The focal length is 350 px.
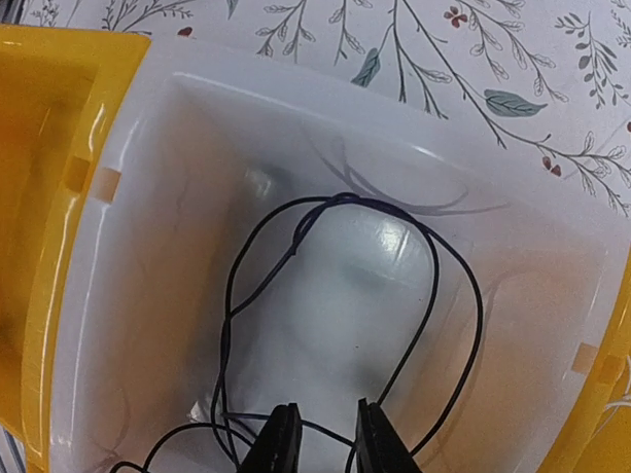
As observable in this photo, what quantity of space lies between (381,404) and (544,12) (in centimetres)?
21.7

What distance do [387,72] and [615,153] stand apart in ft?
0.429

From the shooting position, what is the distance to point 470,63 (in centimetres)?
13.8

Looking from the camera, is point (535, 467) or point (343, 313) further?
point (343, 313)

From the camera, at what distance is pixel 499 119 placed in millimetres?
138

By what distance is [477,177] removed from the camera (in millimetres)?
62

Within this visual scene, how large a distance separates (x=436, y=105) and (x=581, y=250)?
0.314 feet

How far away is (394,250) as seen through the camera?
5.37 inches

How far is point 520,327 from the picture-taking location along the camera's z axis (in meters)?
0.085

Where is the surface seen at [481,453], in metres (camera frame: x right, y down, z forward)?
(0.046, 0.061, 0.077)

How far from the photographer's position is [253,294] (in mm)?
139

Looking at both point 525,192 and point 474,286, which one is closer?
point 525,192

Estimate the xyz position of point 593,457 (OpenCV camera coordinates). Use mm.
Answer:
(139, 111, 113)

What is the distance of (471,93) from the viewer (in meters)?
0.138

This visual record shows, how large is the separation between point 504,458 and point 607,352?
3.6 centimetres

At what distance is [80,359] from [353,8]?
16.9 cm

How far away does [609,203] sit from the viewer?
0.136m

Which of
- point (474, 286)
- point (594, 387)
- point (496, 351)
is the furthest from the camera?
point (474, 286)

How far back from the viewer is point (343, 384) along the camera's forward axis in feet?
0.451

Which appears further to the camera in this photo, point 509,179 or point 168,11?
point 168,11

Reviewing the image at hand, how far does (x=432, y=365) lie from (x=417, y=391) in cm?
1.3

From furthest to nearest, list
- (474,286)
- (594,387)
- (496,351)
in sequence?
(474,286)
(496,351)
(594,387)

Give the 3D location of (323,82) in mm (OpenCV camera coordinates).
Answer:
(1, -29, 63)
